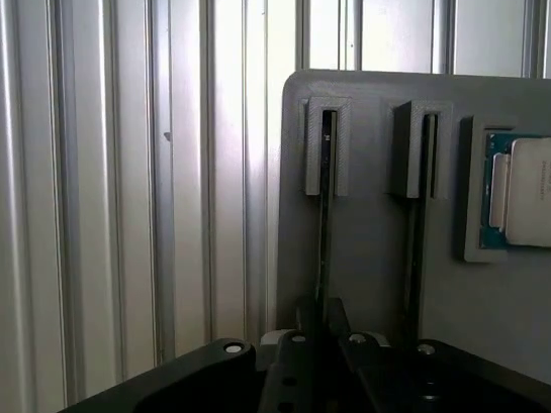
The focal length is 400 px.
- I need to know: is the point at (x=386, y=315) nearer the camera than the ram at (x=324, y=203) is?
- no
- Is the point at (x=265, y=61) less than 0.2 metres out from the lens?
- yes
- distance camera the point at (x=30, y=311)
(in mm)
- 177 millimetres
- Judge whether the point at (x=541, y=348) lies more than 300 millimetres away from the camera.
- no
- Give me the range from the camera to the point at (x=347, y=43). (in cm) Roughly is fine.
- 17 centimetres
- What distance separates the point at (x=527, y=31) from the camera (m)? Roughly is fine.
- 0.16 metres
